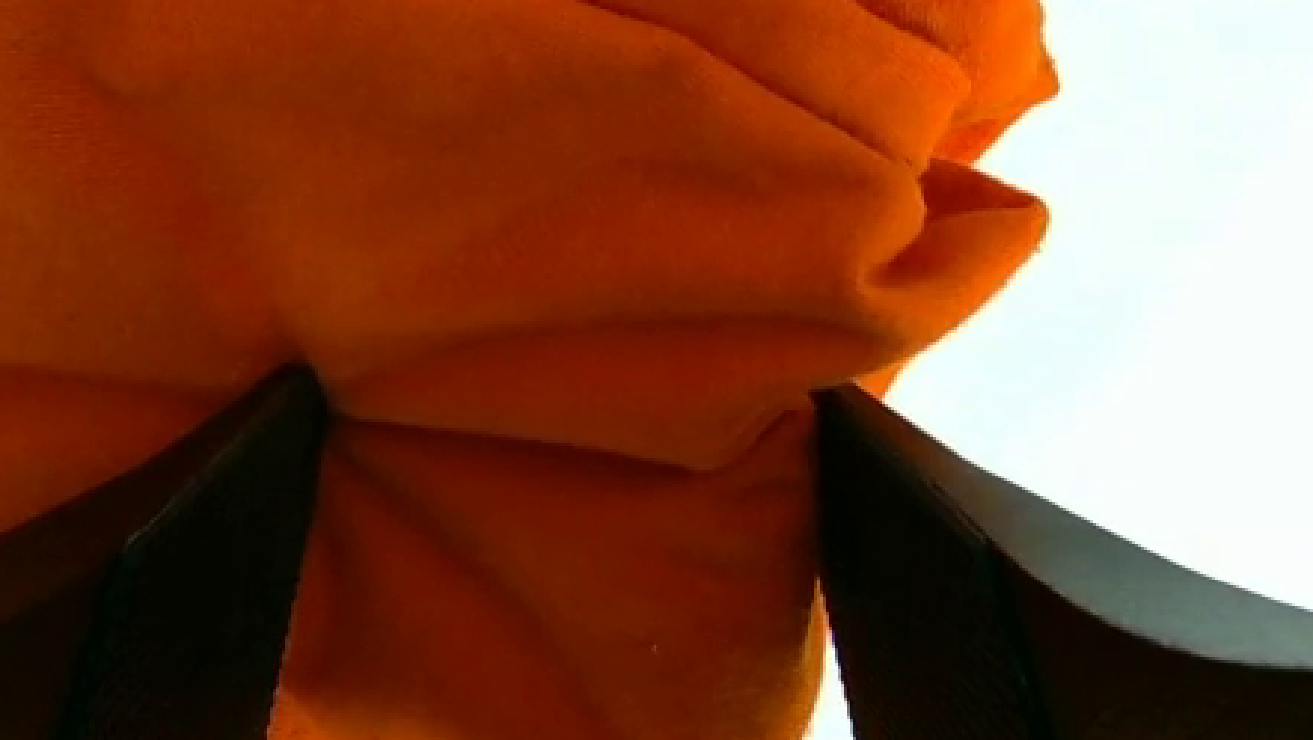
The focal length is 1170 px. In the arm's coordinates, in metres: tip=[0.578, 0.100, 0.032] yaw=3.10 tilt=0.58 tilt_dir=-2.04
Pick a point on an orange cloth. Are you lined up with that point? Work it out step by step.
Orange cloth: pixel (521, 43)
Where the gripper would land: (552, 393)
Offset right in the picture ≈ -0.008 m
Offset up in the picture ≈ 0.048 m
Picture right, in the arm's axes = (cos(yaw), sin(yaw)) = (cos(3.10), sin(3.10)) = (-0.999, 0.042)
Picture up, in the arm's axes = (-sin(yaw), cos(yaw)) = (-0.042, -0.999)
Move = offset right × picture right + offset up × picture up = -0.008 × (-0.999, 0.042) + 0.048 × (-0.042, -0.999) = (0.006, -0.048) m
Target = tip + move = (0.578, 0.100) + (0.006, -0.048) = (0.584, 0.052) m
Distance to move = √(0.006² + (-0.048)²) = 0.048 m
Lined up (within 0.02 m)? 0.048 ≥ 0.02, so no
